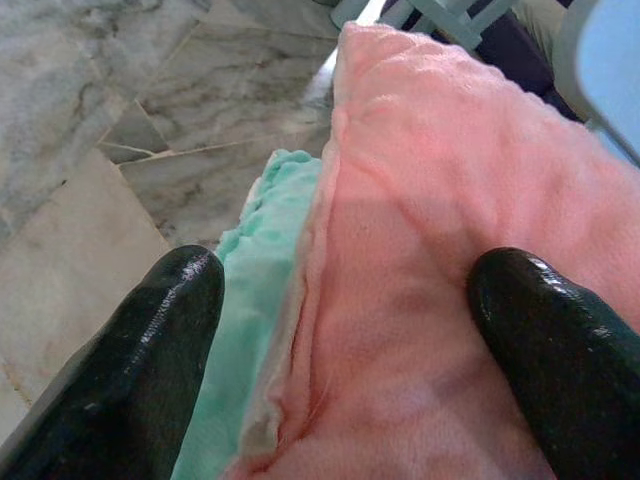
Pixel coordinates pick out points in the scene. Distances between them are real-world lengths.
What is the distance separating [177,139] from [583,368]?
2.424 feet

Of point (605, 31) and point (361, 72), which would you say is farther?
point (605, 31)

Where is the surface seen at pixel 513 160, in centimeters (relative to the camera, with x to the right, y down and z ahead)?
(5.7, -2.4, 12.3)

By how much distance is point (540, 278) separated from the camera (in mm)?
82

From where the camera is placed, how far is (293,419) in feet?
0.25

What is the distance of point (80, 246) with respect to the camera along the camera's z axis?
536mm

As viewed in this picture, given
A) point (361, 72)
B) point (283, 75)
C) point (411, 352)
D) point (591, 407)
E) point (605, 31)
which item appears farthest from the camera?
point (283, 75)

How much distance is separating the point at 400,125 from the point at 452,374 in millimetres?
73

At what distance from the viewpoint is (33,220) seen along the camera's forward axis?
20.46 inches

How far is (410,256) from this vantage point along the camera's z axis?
0.10 metres

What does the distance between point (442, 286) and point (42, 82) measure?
0.73 meters

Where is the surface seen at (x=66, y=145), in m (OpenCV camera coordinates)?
(-0.374, -0.138, 0.588)

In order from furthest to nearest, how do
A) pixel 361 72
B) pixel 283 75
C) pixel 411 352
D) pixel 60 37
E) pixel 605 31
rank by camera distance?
pixel 283 75 → pixel 60 37 → pixel 605 31 → pixel 361 72 → pixel 411 352

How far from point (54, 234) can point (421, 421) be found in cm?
58.1

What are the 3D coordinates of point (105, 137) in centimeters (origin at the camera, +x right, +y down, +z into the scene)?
(-34.0, -16.0, 63.0)

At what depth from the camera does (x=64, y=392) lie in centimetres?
5.6

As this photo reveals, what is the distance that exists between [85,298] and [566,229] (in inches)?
21.58

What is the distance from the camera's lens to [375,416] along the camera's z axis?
77mm

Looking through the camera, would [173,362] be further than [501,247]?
No

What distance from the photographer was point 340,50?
0.20 meters

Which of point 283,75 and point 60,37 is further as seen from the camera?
point 283,75

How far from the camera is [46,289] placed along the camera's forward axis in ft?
1.62

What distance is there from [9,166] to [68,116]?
12.3 cm
